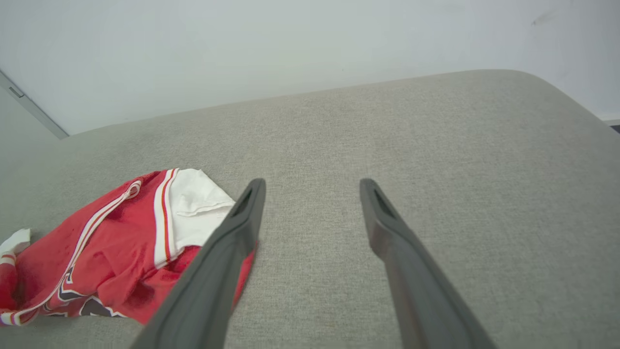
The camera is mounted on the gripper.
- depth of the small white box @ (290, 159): not visible
